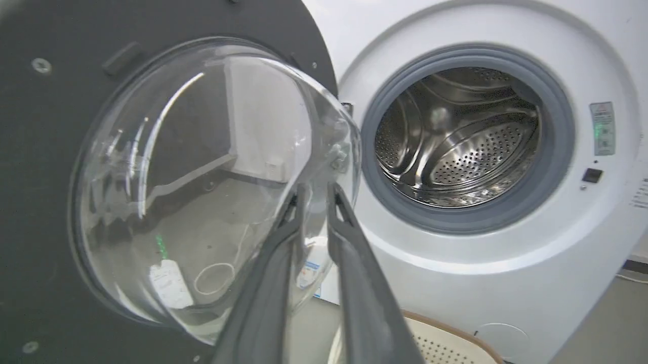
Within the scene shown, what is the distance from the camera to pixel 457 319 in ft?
1.721

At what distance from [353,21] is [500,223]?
435 millimetres

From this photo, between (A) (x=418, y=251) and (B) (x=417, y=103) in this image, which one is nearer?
(A) (x=418, y=251)

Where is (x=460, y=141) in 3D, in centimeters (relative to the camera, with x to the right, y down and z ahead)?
(41.4, -10.5, 71.9)

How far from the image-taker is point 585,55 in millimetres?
308

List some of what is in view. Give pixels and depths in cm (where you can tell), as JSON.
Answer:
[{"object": "door", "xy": [202, 176]}, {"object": "steel drum", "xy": [456, 146], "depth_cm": 72.7}]

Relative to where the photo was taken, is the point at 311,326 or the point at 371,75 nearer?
the point at 371,75

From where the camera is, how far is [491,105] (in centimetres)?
65.5

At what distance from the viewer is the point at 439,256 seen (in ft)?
1.649

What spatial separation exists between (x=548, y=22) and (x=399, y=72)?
0.673ft

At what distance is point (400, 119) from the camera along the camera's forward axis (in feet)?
2.501

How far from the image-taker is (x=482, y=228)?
450mm

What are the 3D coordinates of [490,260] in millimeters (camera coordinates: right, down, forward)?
(328, 162, 465)

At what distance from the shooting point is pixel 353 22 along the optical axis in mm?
387

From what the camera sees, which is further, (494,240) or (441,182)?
(441,182)

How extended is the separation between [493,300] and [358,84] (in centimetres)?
50.0

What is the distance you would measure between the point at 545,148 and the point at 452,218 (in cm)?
19.2

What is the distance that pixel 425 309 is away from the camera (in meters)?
0.545
